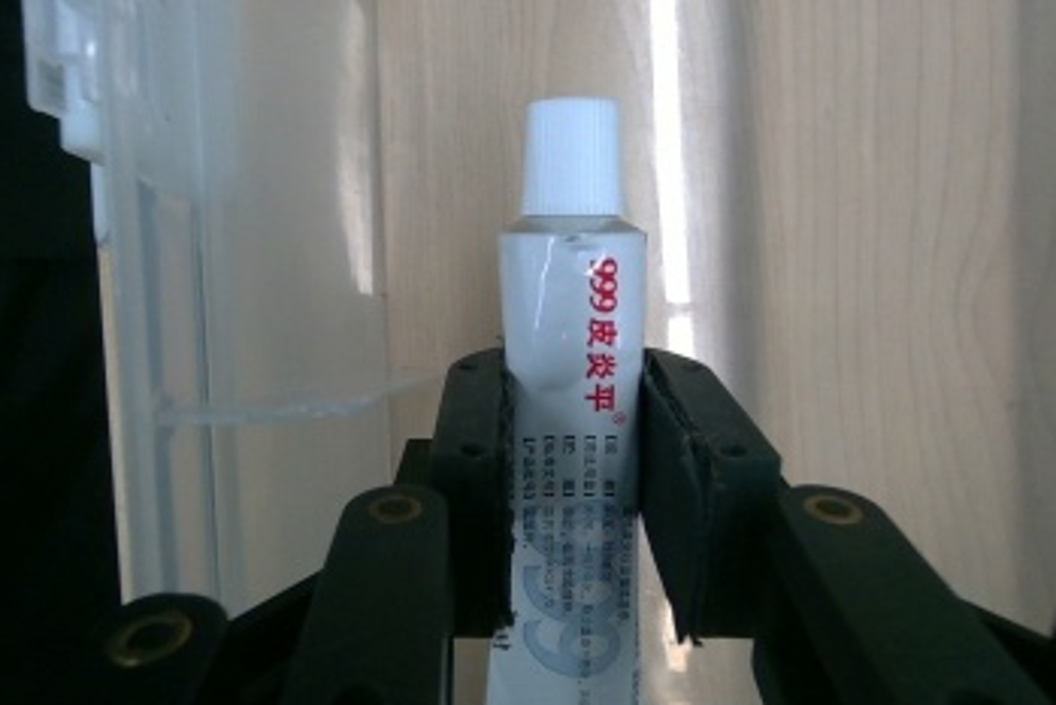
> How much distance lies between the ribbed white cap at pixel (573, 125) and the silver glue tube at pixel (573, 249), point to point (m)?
Around 0.019 metres, point to point.
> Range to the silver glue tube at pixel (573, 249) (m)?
Depth: 0.091 metres.
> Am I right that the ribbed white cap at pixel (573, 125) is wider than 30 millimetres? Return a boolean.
false
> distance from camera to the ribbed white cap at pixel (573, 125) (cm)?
Looks like 9.4 centimetres.
